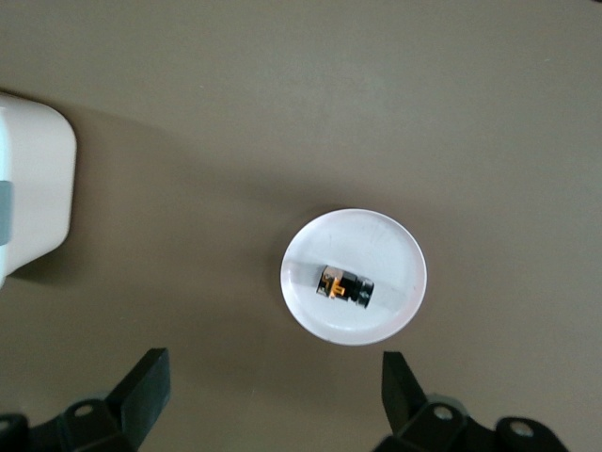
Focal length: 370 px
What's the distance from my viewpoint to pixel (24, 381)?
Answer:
0.567 m
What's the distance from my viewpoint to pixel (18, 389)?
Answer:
0.572 m
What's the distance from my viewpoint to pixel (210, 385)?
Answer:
0.540 m
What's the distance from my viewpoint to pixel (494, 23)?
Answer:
0.400 m
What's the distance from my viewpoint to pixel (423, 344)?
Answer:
0.497 m
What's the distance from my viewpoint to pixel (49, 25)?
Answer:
0.439 m
